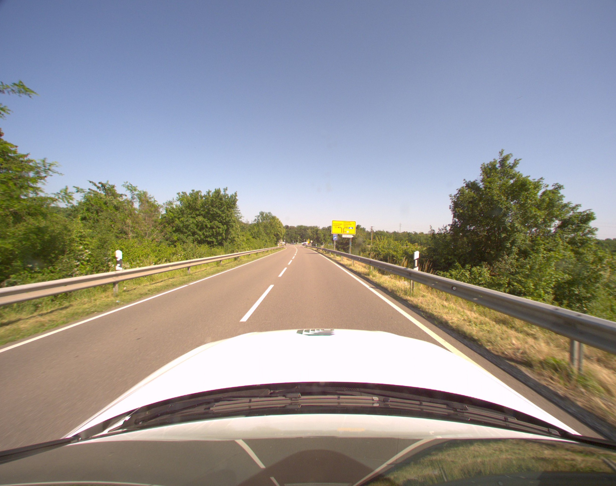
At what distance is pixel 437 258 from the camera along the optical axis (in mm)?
12205

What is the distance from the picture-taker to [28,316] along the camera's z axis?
4.90 m

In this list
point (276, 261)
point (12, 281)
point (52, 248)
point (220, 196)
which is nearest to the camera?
point (12, 281)

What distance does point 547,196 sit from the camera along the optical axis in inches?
385

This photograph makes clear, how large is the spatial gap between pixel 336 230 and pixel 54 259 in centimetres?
2580

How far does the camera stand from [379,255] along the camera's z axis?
22.6 metres

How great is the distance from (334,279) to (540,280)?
20.8ft

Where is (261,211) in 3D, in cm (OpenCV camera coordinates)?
(-1265, -735, 5750)

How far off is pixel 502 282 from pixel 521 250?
172 inches

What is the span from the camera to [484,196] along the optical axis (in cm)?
988

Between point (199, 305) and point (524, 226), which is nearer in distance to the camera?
point (199, 305)

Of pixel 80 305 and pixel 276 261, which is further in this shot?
pixel 276 261

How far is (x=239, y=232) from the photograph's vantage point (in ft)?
92.8

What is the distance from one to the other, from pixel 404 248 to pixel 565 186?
9260 mm

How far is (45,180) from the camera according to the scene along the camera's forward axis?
5.22 m

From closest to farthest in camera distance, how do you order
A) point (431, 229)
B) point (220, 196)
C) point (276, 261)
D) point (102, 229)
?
point (102, 229)
point (431, 229)
point (276, 261)
point (220, 196)

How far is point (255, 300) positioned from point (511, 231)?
1092 centimetres

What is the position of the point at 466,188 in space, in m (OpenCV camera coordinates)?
(7.96, -2.72, 11.94)

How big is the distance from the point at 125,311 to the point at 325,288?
5220 millimetres

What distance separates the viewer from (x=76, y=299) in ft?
23.1

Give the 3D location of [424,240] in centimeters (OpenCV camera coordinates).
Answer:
(762, -9, 1564)

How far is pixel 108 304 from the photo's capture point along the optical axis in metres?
5.84

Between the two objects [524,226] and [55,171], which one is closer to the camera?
[55,171]
